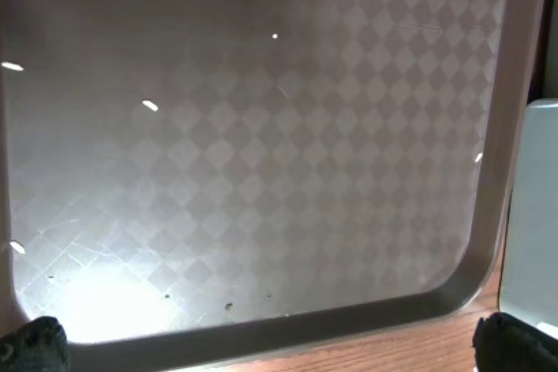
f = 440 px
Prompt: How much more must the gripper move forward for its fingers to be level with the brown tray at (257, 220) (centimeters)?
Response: 12.8 cm

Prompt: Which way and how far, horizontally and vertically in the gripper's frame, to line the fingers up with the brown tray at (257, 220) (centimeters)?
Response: left: 0.5 cm; down: 4.7 cm

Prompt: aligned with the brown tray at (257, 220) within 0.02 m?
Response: no

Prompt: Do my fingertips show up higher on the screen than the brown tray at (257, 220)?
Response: no

